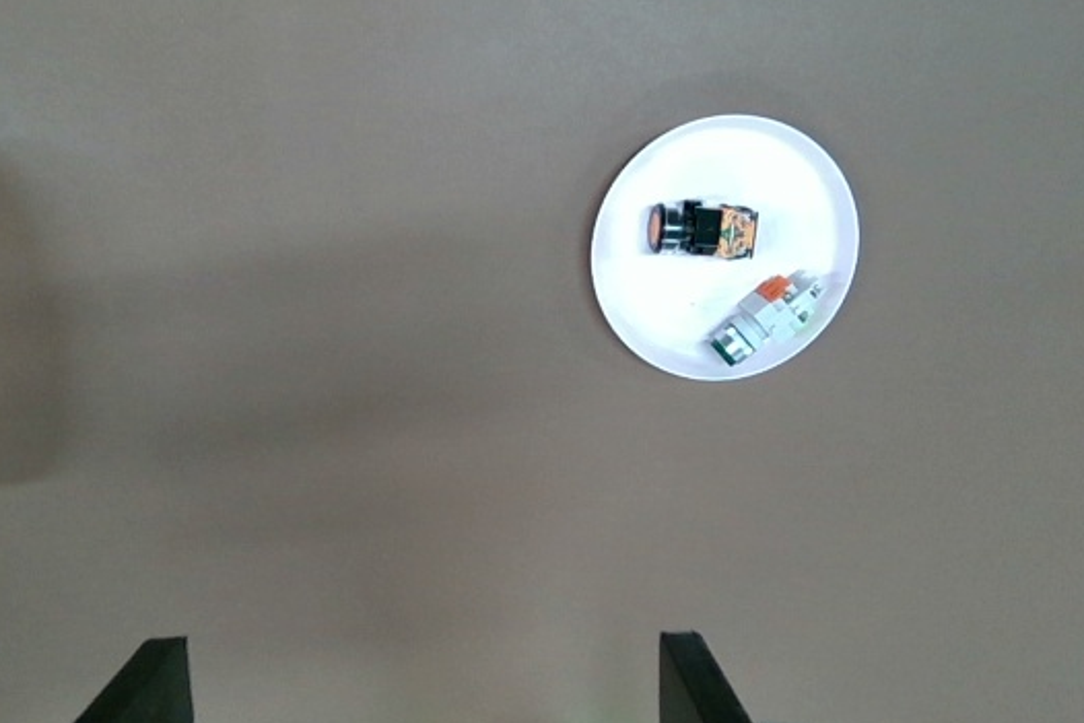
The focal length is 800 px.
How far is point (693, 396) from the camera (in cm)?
60.0
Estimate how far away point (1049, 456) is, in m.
0.611
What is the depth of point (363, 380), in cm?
59.8
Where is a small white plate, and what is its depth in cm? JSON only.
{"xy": [662, 303], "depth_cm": 57.5}
